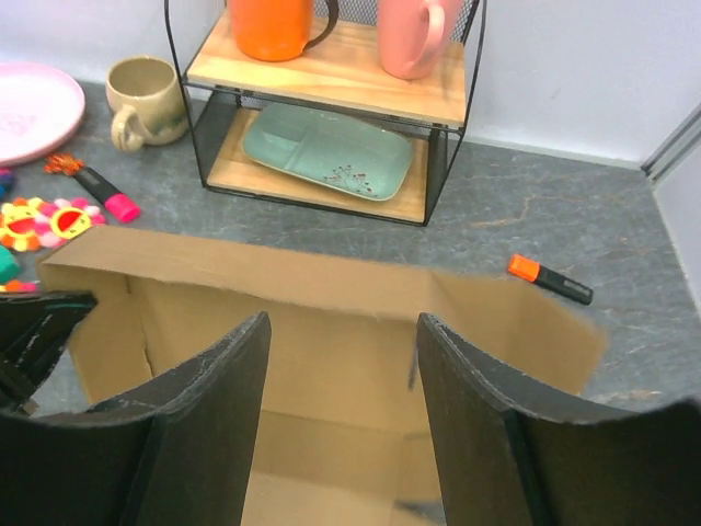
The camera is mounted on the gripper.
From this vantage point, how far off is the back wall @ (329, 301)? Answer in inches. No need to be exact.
10
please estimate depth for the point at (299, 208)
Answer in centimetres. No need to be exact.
56
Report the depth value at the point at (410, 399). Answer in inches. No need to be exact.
14
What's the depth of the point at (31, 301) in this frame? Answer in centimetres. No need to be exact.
27
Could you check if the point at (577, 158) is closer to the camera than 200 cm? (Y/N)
Y
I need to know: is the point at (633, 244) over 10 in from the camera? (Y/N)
Y
